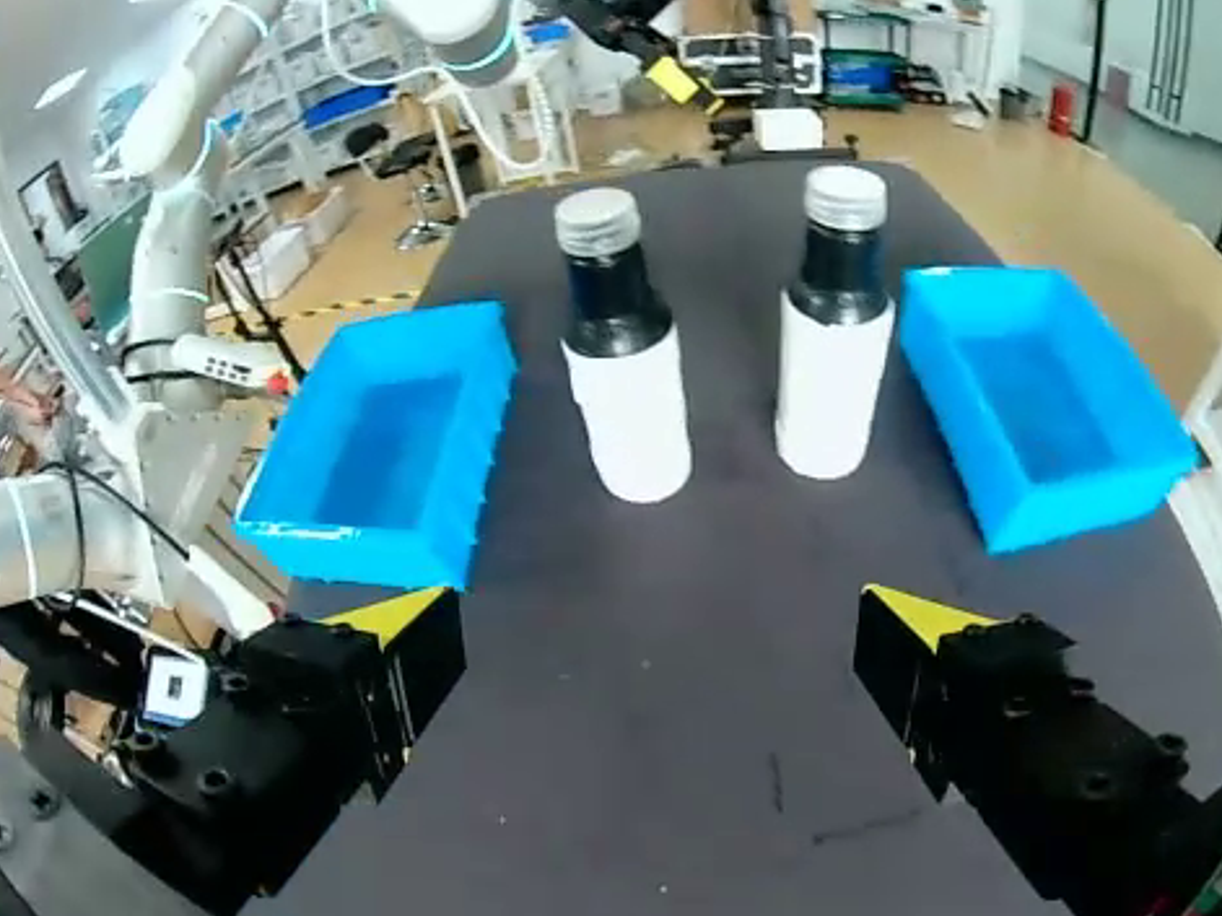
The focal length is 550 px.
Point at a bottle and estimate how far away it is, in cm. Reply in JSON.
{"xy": [836, 304], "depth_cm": 27.4}
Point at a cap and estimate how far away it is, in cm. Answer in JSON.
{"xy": [595, 219], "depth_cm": 23.7}
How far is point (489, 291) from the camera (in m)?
0.571
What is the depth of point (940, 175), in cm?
253.5
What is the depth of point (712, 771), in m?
0.237
